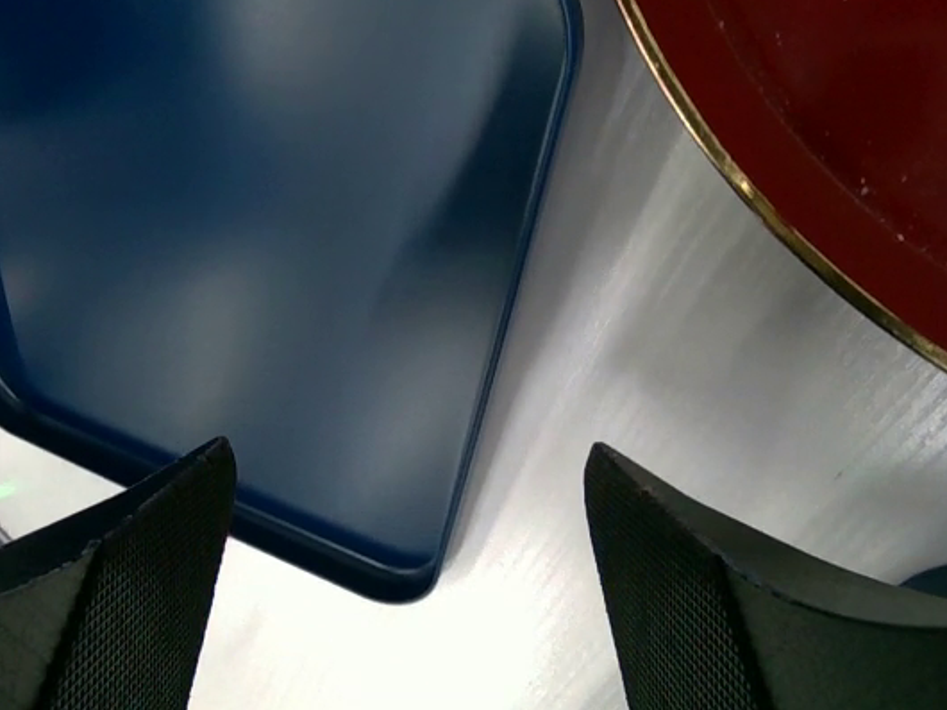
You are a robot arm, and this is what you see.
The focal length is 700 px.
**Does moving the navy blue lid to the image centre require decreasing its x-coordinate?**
no

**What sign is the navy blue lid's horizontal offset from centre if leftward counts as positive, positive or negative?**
positive

